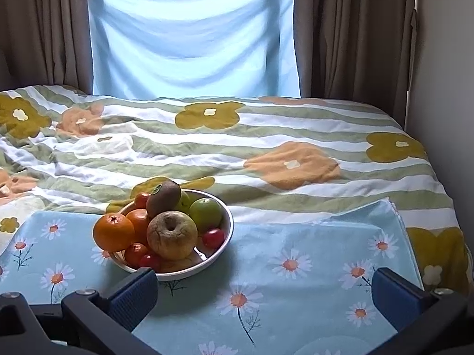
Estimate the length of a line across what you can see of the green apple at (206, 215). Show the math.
Actual span ≈ 4.8 cm
Edge pixels: (200, 199), (211, 228)
Apparent span = √((211 - 200)² + (228 - 199)²) = 31 px
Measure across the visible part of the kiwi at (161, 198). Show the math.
Actual span ≈ 5.7 cm
Edge pixels: (146, 204), (181, 191)
Apparent span = √((181 - 146)² + (204 - 191)²) = 37 px
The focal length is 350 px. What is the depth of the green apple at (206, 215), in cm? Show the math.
Distance from the camera = focal length · actual span / apparent span = 350 · 4.8 / 31 = 54.2 cm
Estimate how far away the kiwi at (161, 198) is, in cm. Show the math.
Distance from the camera = focal length · actual span / apparent span = 350 · 5.7 / 37 = 53.9 cm
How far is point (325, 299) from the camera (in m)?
0.44
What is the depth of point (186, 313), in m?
0.42
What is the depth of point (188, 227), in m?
0.47
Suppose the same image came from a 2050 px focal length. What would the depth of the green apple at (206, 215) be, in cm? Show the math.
Distance from the camera = focal length · actual span / apparent span = 2050 · 4.8 / 31 = 317.4 cm
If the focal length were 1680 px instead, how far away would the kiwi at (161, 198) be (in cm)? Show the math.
Distance from the camera = focal length · actual span / apparent span = 1680 · 5.7 / 37 = 258.8 cm
